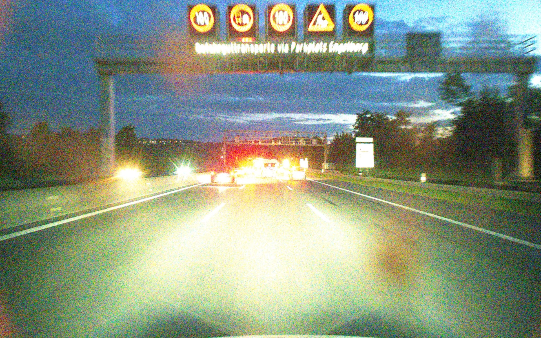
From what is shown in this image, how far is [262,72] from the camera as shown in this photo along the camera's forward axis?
22731mm

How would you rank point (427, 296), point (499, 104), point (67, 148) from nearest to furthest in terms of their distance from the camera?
point (427, 296) → point (499, 104) → point (67, 148)

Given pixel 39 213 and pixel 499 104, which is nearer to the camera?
pixel 39 213

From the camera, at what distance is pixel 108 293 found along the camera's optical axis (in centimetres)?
539

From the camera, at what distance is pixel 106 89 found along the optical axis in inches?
882

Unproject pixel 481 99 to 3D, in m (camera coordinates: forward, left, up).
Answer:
(32.15, -14.60, 4.49)

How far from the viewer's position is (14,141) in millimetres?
56670

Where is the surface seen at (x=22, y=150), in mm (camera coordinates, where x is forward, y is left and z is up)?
(56899, 31615, 1856)

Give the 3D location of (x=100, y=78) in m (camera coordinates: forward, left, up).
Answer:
(22.32, 8.54, 4.10)

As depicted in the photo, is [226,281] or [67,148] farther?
[67,148]

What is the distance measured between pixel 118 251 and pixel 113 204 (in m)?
9.31

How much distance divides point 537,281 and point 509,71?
19.2m

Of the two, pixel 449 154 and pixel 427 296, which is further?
pixel 449 154

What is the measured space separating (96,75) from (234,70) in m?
6.85

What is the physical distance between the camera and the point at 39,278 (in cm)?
599

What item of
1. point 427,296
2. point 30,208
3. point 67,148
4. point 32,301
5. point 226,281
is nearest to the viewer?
point 32,301

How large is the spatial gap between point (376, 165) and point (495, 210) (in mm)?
42552

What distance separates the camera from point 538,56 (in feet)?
74.7

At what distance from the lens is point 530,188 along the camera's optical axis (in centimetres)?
1919

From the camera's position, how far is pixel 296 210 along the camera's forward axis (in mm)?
15529

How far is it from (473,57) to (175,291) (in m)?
21.4

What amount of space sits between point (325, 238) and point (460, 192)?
49.5 ft

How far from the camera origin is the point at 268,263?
23.6 ft
